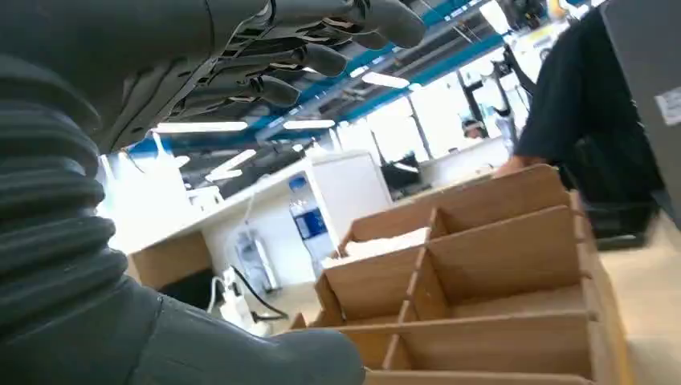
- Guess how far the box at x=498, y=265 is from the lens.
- It's roughly 26.4 cm from the lens.
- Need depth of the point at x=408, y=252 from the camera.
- Approximately 28.8 cm.
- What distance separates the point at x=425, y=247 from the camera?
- The depth is 28.2 cm.
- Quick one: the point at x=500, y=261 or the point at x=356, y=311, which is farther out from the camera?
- The point at x=356, y=311, by depth.
